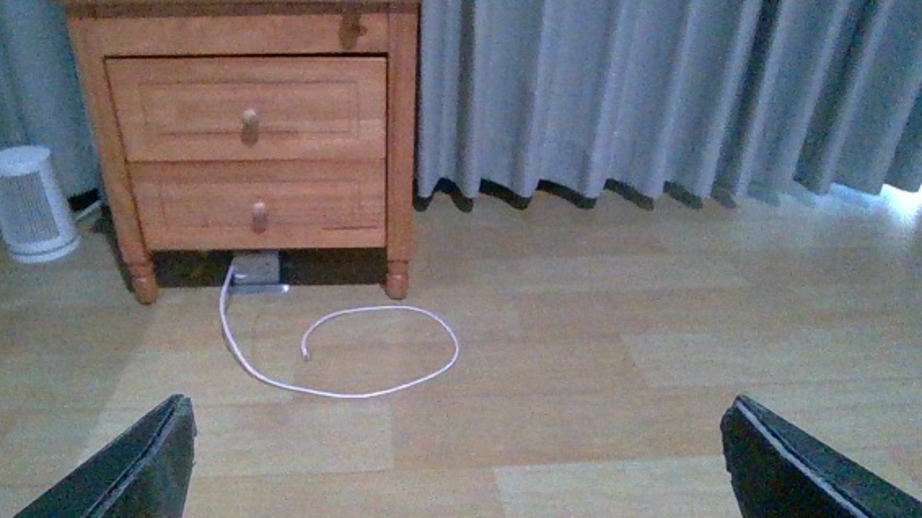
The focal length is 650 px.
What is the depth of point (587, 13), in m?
1.137
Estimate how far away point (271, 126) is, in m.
0.924
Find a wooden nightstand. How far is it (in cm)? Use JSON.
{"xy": [250, 88], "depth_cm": 89.4}
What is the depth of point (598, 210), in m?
1.383
